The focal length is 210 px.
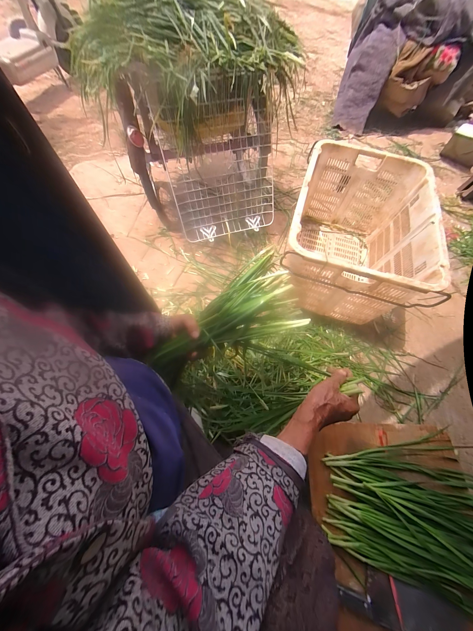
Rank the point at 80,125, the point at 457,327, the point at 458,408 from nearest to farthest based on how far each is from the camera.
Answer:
the point at 458,408 → the point at 457,327 → the point at 80,125

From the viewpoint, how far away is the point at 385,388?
2.800 ft

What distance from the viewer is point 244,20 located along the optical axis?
69.6 centimetres

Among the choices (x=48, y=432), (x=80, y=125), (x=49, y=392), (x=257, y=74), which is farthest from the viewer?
(x=80, y=125)

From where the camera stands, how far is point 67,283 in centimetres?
34.5

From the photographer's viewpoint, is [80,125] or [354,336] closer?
[354,336]

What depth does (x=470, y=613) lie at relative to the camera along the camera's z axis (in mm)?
382

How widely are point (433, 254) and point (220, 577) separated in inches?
37.72

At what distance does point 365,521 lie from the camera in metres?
0.43

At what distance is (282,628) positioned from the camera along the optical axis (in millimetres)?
222

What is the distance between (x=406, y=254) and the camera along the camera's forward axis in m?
0.85

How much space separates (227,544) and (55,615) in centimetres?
14.5

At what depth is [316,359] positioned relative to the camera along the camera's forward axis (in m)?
0.85

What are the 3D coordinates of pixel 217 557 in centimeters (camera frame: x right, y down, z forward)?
(-1.9, 24.8, 21.5)

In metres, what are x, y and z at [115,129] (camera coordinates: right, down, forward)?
(-0.886, -1.361, 1.535)

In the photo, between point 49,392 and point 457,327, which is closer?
point 49,392

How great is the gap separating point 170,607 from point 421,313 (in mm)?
1310

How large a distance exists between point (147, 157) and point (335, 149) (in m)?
0.85

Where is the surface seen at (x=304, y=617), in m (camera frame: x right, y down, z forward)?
(0.076, 0.334, 0.232)

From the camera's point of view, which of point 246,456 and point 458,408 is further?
point 458,408

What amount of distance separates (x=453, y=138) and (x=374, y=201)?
121.7 cm

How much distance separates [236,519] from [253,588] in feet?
0.17

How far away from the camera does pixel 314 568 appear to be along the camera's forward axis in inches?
11.14
